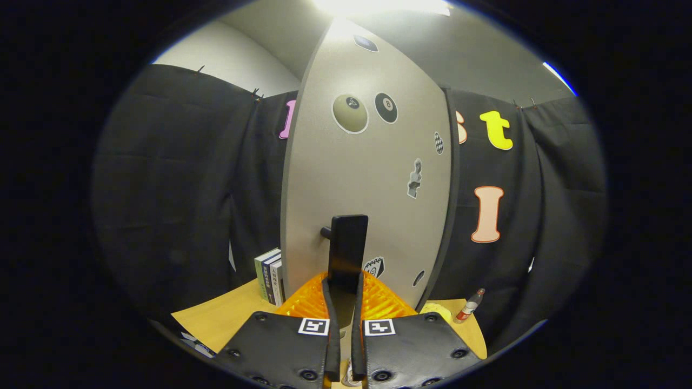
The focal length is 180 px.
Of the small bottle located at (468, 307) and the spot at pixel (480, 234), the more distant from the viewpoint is the spot at pixel (480, 234).
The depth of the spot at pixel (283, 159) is 92.6cm.
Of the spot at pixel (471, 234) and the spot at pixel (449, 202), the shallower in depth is the spot at pixel (449, 202).
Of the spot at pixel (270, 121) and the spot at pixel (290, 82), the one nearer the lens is the spot at pixel (270, 121).
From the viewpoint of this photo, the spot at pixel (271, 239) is 92.6cm away.
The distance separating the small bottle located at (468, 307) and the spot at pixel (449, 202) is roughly 59.5cm.
